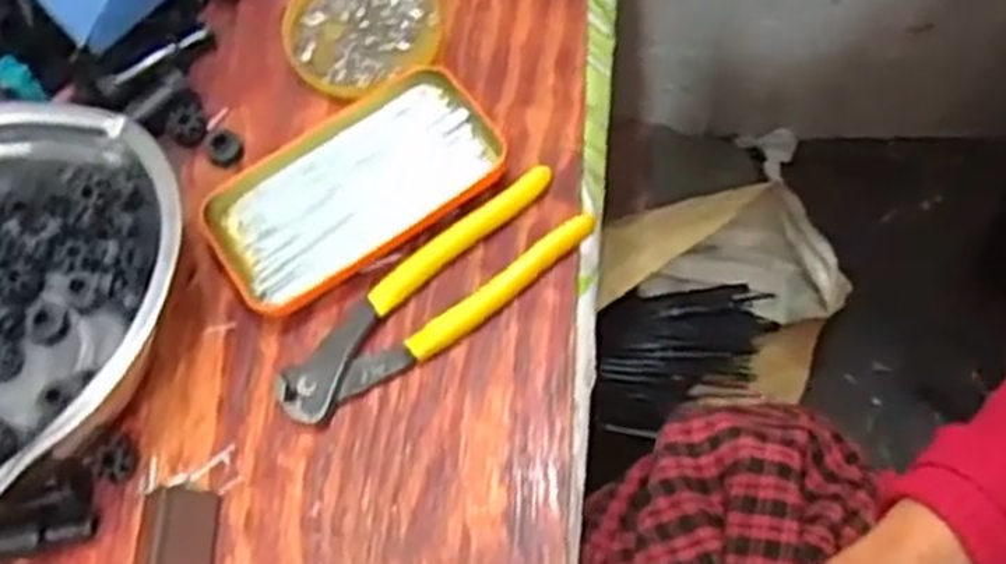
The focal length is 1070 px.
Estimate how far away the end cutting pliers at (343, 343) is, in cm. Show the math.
Edges: (277, 400), (551, 180)
Physical size across the view ~ 16.3 cm
Size in the image = sqrt((551 - 277)**2 + (400 - 180)**2) = 351 px
Distance = focal length * physical size / size in the image = 1070 * 16.3 / 351 = 49.7 cm
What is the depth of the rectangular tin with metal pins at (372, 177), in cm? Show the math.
Edges: (225, 271), (482, 110)
Physical size across the view ~ 14.7 cm
Size in the image = sqrt((482 - 225)**2 + (271 - 110)**2) = 303 px
Distance = focal length * physical size / size in the image = 1070 * 14.7 / 303 = 51.9 cm
